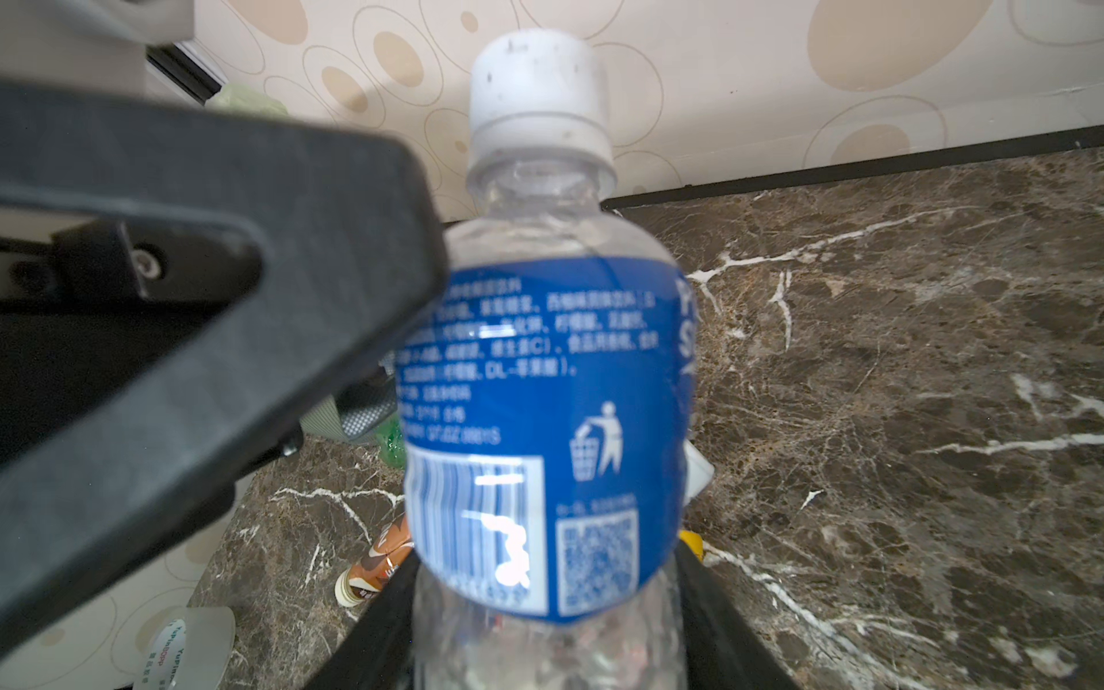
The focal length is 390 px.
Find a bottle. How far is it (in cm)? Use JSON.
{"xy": [546, 372], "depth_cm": 5.4}
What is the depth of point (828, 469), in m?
0.261
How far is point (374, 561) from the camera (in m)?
0.345
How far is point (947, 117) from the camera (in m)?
0.321
